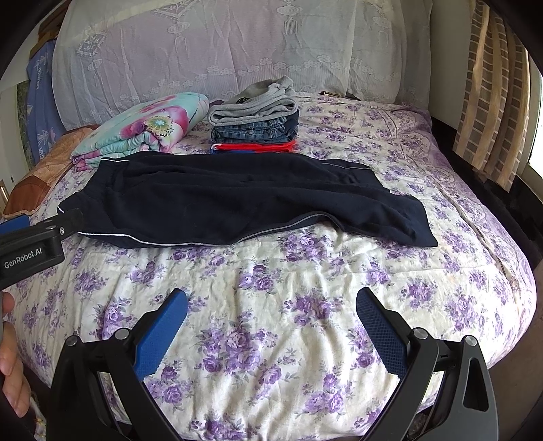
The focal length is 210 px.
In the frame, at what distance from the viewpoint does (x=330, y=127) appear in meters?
0.651

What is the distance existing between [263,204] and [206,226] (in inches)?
3.65

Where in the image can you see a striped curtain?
[492, 102]

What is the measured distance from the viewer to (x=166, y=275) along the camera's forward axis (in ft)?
0.813

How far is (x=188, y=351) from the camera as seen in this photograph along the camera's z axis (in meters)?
0.175

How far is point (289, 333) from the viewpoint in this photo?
0.636 ft

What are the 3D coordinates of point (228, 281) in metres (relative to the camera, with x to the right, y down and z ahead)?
(-0.053, 0.061, 0.245)

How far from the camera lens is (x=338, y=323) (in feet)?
0.653

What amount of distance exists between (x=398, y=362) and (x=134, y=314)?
0.857 feet

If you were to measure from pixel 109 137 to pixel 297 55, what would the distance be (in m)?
0.716

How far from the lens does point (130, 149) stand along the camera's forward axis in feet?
1.522

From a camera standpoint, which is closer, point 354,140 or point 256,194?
point 256,194

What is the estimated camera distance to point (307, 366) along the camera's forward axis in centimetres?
16.6

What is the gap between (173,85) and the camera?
65.8cm

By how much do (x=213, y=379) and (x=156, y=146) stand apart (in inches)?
21.92

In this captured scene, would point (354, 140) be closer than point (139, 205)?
No

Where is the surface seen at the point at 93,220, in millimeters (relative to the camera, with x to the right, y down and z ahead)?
(-287, -17, 242)
